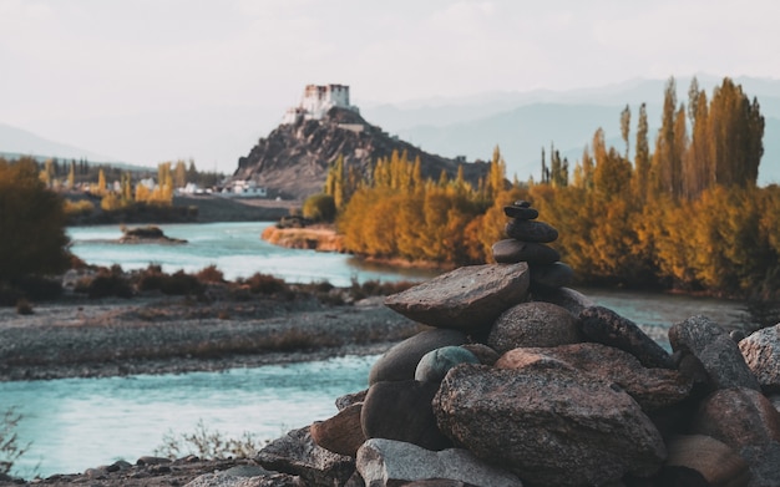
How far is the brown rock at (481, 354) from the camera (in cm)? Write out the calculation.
Edges: (469, 343), (493, 365)
Real size: about 28.8 cm
Size in the image = sqrt((493 - 469)^2 + (365 - 343)^2) = 33 px
Focal length: about 1080 px
Distance = focal length * real size / size in the image = 1080 * 28.8 / 33 = 942.5 cm
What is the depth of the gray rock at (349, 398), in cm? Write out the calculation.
Edges: (334, 404), (367, 392)
Real size: about 34.2 cm
Size in the image = sqrt((367 - 334)^2 + (404 - 392)^2) = 35 px
Distance = focal length * real size / size in the image = 1080 * 34.2 / 35 = 1055.3 cm
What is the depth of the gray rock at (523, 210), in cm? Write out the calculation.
Edges: (503, 210), (537, 210)
Real size: about 34.3 cm
Size in the image = 537 - 503 = 34 px
Distance = focal length * real size / size in the image = 1080 * 34.3 / 34 = 1089.5 cm
